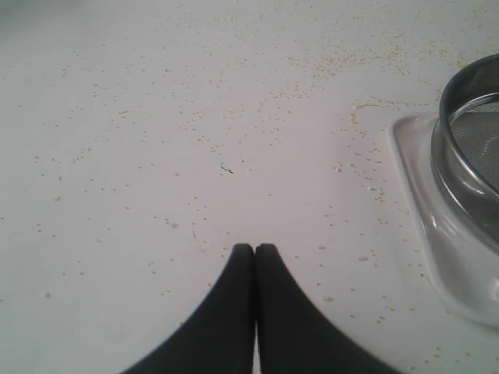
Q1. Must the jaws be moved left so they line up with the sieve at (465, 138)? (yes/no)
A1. No.

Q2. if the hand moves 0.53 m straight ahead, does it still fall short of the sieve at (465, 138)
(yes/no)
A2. No.

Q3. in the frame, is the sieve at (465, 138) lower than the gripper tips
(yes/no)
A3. No.

